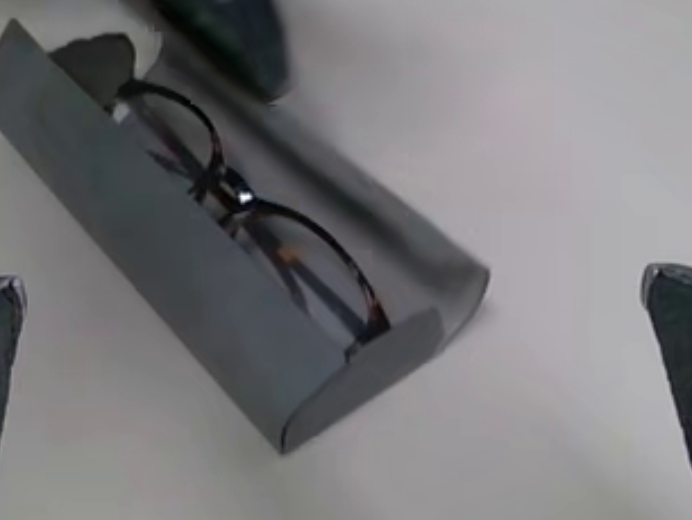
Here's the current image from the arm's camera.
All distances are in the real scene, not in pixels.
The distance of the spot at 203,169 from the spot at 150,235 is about 0.05 meters.
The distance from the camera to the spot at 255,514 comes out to 0.21 meters.
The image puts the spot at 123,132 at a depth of 0.25 meters.
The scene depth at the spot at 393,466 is 0.23 meters.
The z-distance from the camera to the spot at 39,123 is 0.27 meters.
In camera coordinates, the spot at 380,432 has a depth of 0.24 meters.
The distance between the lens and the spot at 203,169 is 0.29 meters.
